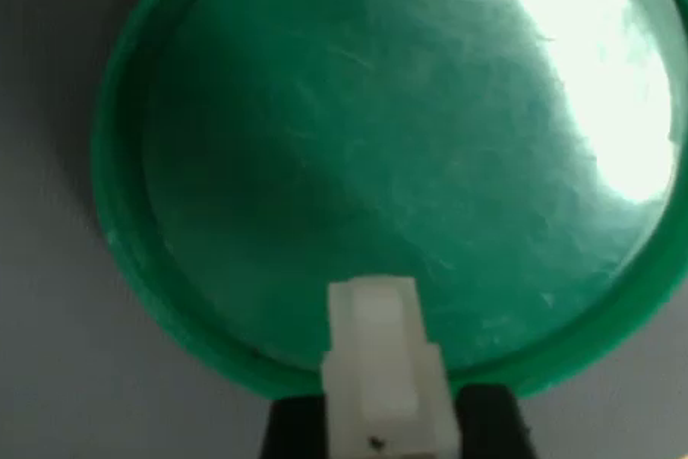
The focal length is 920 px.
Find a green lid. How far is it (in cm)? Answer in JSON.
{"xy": [413, 108], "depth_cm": 13.1}
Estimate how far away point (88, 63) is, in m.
0.129
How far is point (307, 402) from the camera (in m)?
0.106
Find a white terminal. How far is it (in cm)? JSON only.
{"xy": [389, 382], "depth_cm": 9.4}
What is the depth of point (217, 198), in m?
0.136
